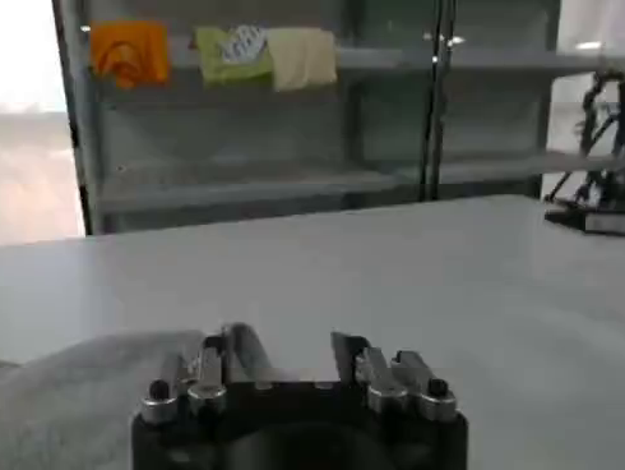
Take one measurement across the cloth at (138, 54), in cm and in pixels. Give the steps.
Physical size ≈ 18.0 cm
Opposite edges: (91, 54), (167, 54)
Size in pixels = 167 - 91 = 76 px
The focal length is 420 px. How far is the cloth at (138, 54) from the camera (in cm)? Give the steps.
Distance = focal length * physical size / size in pixels = 420 * 18.0 / 76 = 99.5 cm
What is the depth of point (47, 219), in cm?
162.9
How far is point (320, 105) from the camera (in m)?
1.568
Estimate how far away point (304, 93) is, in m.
1.541
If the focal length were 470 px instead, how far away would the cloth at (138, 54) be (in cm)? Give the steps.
Distance = focal length * physical size / size in pixels = 470 * 18.0 / 76 = 111.3 cm
